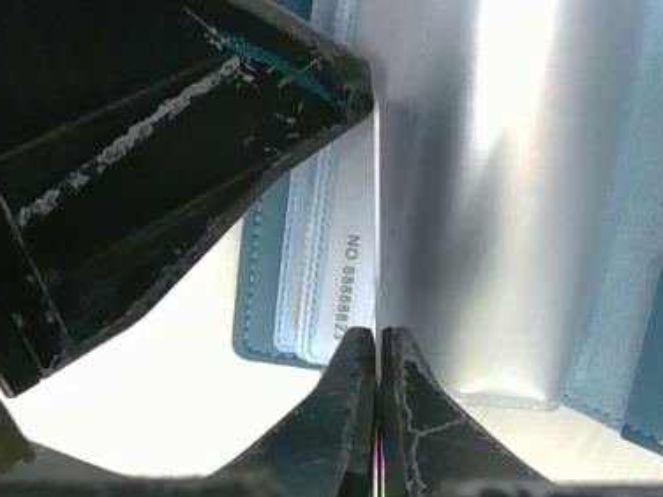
[request] The point at 543,256 or the point at 126,288: which one is farther away from the camera?
[reply] The point at 543,256
[request] Estimate depth: the point at 457,390.
[reply] 165 millimeters
[request] depth of the point at 596,113
[reply] 153 millimeters
